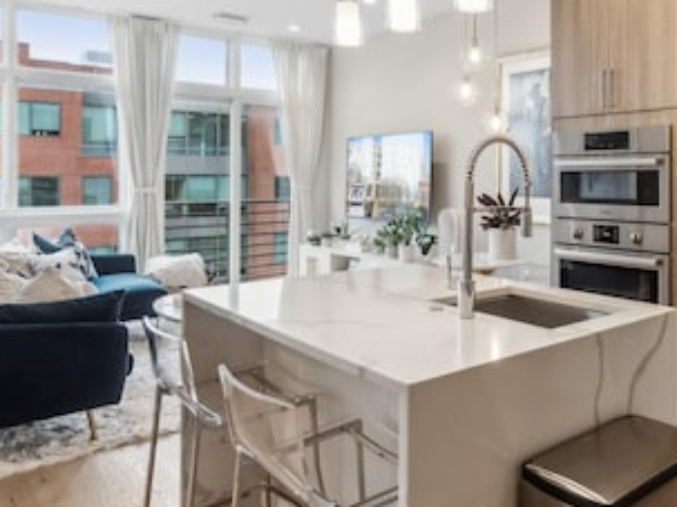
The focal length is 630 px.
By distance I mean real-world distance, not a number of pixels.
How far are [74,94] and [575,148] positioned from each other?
15.4ft

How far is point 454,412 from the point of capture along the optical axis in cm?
142

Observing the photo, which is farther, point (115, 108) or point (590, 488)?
point (115, 108)

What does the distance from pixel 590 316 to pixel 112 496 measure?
220 cm

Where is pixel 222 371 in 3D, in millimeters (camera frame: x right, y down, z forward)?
(-261, 281, 1723)

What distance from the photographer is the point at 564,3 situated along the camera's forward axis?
335cm

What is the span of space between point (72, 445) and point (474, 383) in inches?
108

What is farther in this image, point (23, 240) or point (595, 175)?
point (23, 240)

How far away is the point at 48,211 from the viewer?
622cm

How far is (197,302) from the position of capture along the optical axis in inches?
92.9

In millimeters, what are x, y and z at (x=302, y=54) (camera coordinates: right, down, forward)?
(-351, -2200, 6993)

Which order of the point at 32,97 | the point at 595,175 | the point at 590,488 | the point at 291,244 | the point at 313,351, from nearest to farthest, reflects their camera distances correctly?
the point at 590,488 → the point at 313,351 → the point at 595,175 → the point at 32,97 → the point at 291,244

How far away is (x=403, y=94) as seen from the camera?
6.00m

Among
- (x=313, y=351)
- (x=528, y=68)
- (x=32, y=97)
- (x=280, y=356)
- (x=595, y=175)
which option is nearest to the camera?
(x=313, y=351)

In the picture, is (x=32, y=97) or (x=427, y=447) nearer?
(x=427, y=447)

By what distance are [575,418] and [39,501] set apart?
238 cm

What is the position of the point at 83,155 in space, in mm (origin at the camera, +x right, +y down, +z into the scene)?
(-2192, -936, 6327)

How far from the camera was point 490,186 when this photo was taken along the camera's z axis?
16.1ft

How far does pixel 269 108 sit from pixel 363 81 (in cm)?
113

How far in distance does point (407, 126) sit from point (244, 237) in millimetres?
2243

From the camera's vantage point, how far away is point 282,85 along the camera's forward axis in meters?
6.93

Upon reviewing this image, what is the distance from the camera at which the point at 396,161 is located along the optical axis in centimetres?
594

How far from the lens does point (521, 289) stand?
7.28 feet
